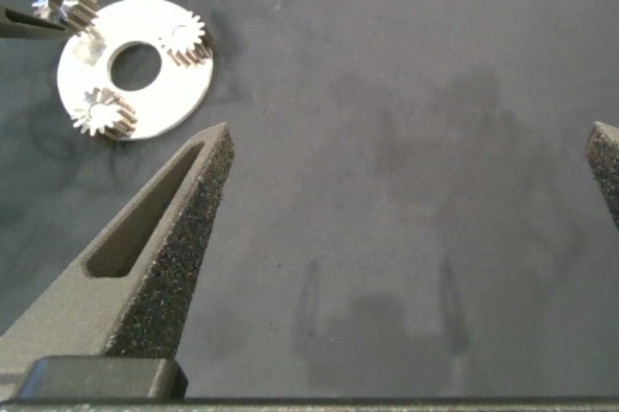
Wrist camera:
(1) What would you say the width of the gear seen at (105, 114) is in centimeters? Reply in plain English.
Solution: Measured across, the gear seen at (105, 114) comes to 3.8 cm.
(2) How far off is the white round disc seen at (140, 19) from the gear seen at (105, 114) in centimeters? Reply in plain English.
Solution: The white round disc seen at (140, 19) lies at a distance from the gear seen at (105, 114) of about 9.9 cm.
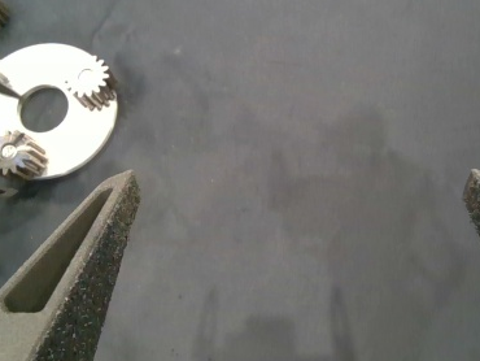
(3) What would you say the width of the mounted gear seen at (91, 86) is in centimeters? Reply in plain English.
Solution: Measured across, the mounted gear seen at (91, 86) comes to 4.0 cm.
